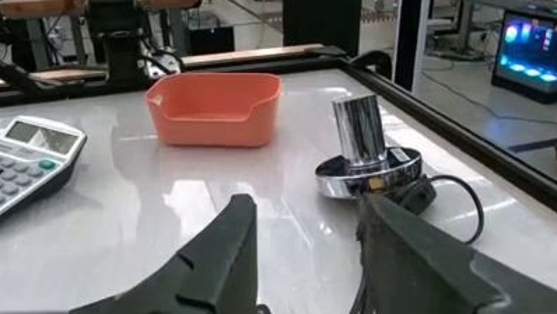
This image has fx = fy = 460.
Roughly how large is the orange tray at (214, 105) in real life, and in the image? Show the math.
True span: about 14.7 cm
Opposite edges: (148, 108), (277, 111)
Span in the image = sqrt((277 - 148)^2 + (111 - 108)^2) = 129 px
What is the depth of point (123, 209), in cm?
43.0
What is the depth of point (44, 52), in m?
2.199
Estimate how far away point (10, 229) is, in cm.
40.7
